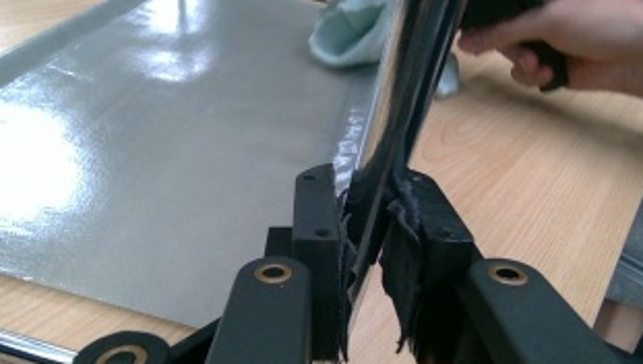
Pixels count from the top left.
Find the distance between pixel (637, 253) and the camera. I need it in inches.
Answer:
~51.9 in
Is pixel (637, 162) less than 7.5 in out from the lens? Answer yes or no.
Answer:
No
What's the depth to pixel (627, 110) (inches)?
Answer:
~16.8 in
